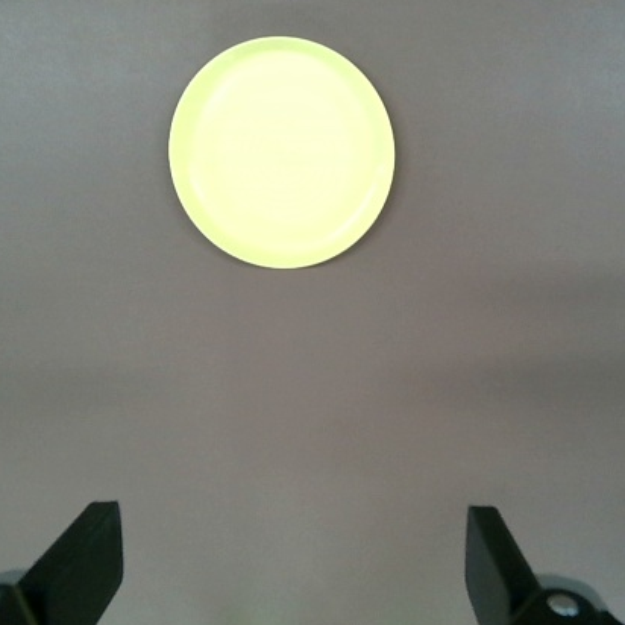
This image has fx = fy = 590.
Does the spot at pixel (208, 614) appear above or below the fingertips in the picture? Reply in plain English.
In the picture, the spot at pixel (208, 614) is below the fingertips.
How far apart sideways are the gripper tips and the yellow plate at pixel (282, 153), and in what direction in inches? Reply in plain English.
The left/right displacement of the yellow plate at pixel (282, 153) relative to the tool tip is 1.3 in to the left.
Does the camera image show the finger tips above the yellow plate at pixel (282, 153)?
No.
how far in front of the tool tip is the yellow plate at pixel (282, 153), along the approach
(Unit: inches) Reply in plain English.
The approach-axis offset between the TCP and the yellow plate at pixel (282, 153) is 13.8 in.
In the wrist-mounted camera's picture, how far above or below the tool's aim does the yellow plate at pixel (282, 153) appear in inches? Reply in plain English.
In the gripper's own frame, the yellow plate at pixel (282, 153)'s up/down displacement from the approach line is 5.9 in up.
